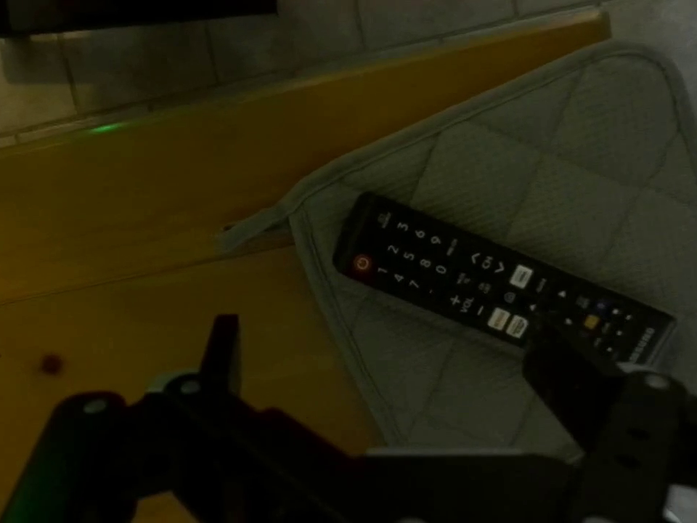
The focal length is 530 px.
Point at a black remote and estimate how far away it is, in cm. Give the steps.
Pixel: (473, 268)
Edge pixels: (342, 227), (654, 356)
Apparent size = √((654 − 342)² + (356 − 227)²) = 338 px
True size ≈ 17.3 cm
Depth = focal length × true size / apparent size = 530 × 17.3 / 338 = 27.1 cm
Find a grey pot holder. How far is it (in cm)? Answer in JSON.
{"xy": [602, 166], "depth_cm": 28.4}
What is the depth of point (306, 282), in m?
0.30
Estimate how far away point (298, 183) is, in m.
0.29
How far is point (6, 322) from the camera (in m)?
0.32
